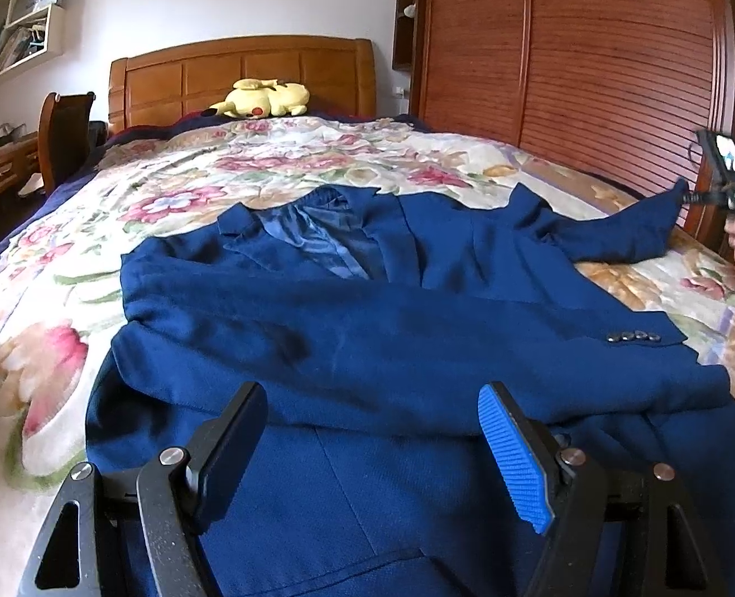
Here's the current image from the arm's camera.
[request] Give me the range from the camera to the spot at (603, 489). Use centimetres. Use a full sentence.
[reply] In this image, the depth of the spot at (603, 489) is roughly 5.4 cm.
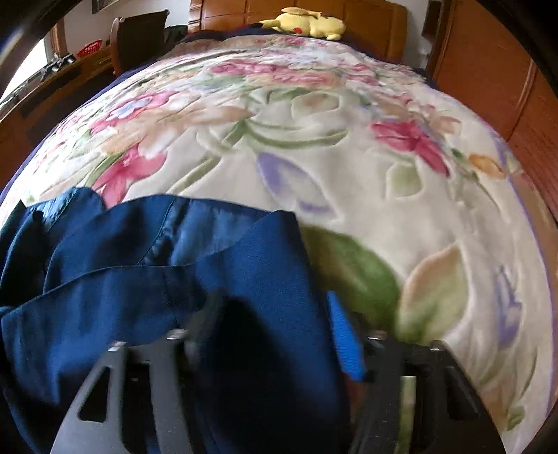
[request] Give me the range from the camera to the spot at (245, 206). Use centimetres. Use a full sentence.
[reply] In this image, the depth of the spot at (245, 206) is roughly 15.9 cm.
